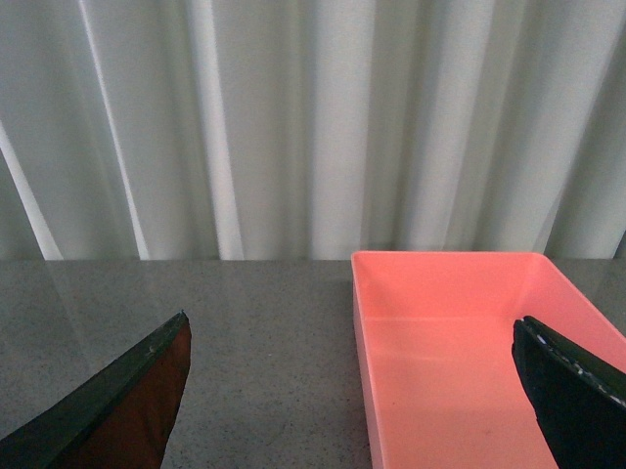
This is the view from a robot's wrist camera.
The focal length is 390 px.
Input: Is the pale curtain @ (x=294, y=128) located more distant from the camera compared to the pink bin @ (x=450, y=353)?
A: Yes
B: No
Output: A: Yes
Input: Looking at this photo, what's the depth of pixel (x=535, y=370)?
A: 2.1 cm
B: 9.0 cm
C: 5.5 cm
D: 3.4 cm
Output: B: 9.0 cm
Input: Note to self: check how much farther pixel (x=420, y=106) is from the camera than pixel (x=211, y=33).
A: 8.7 cm
B: 16.7 cm
Output: A: 8.7 cm
Input: Estimate the distance from the camera to pixel (x=57, y=47).
A: 31.6 cm
B: 53.0 cm
Output: B: 53.0 cm
Input: Could you estimate how far pixel (x=498, y=145) is from the camera?
A: 32.2 cm
B: 115.2 cm
C: 61.0 cm
Output: C: 61.0 cm
